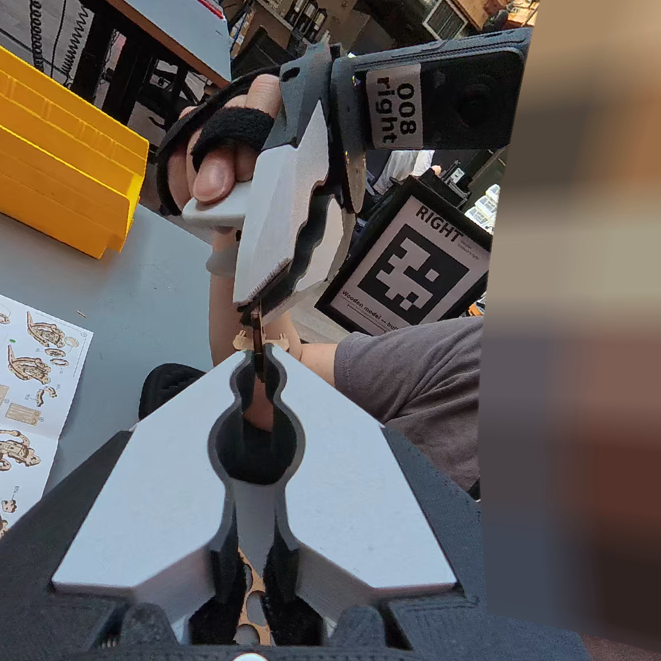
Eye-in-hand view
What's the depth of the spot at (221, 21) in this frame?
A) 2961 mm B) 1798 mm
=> A
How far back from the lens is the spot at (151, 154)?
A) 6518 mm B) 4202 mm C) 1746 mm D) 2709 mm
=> D
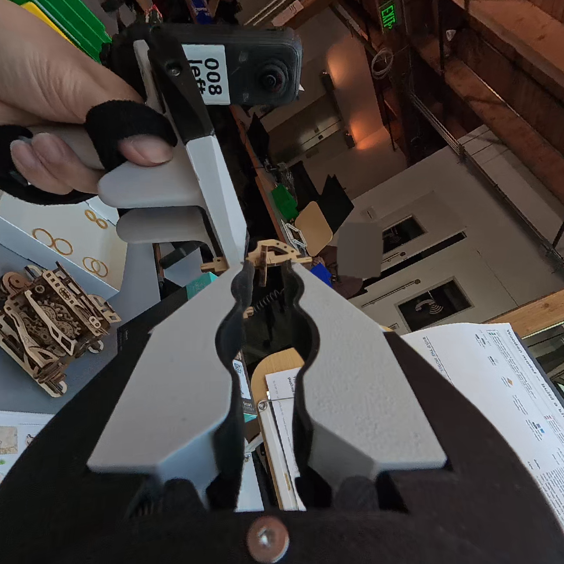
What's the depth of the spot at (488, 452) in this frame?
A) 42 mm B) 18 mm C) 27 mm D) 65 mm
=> D
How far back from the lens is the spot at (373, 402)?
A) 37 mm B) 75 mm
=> B
